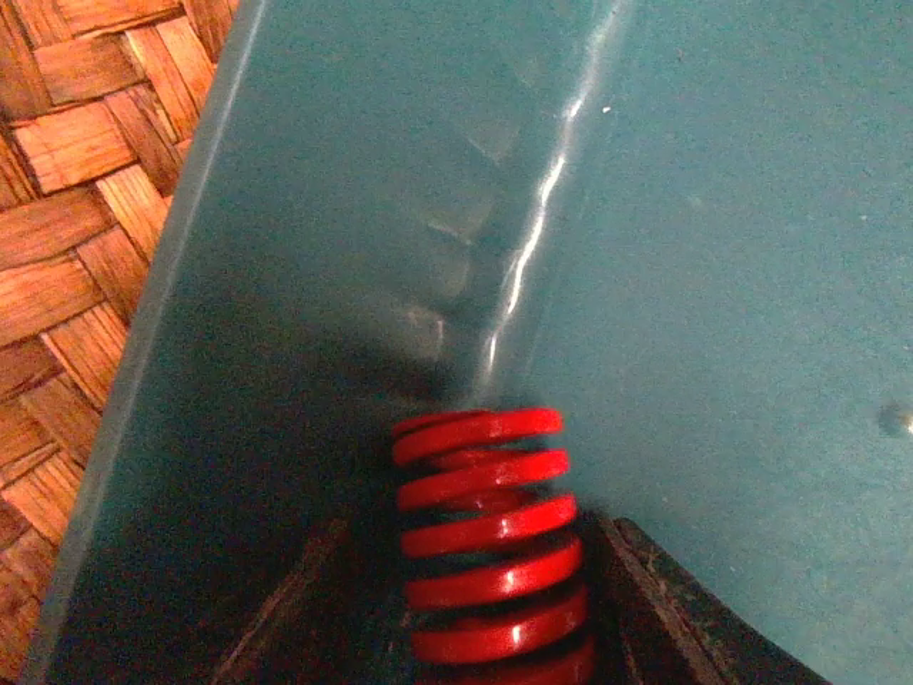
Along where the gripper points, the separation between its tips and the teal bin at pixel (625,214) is 0.028 m.
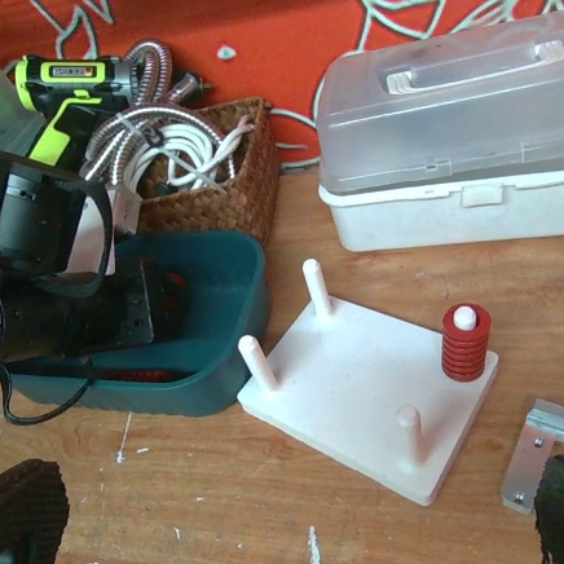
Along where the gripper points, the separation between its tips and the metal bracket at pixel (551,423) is 0.184 m.
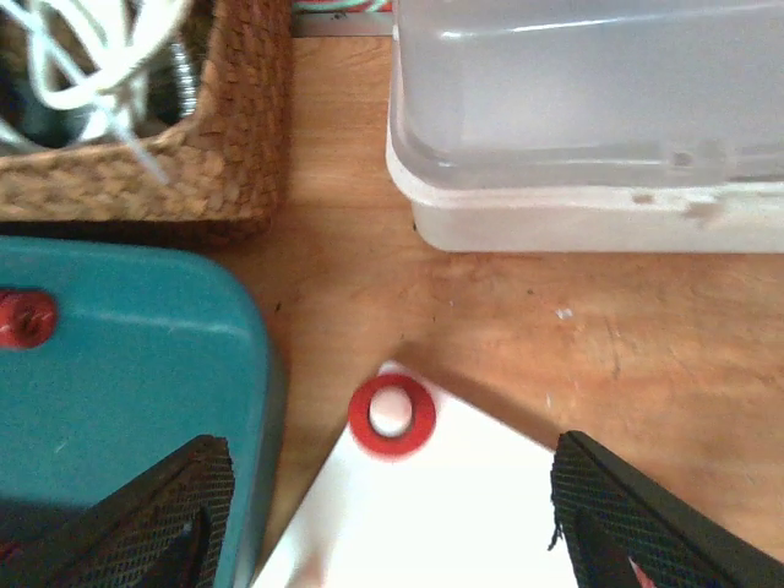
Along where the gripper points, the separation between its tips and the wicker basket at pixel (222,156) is 0.126 m.
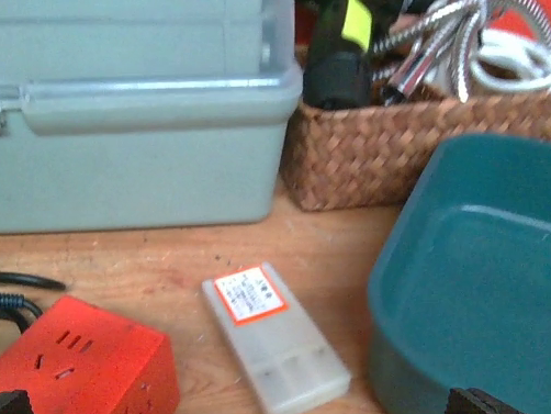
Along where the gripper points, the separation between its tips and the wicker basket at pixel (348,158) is 0.248 m.
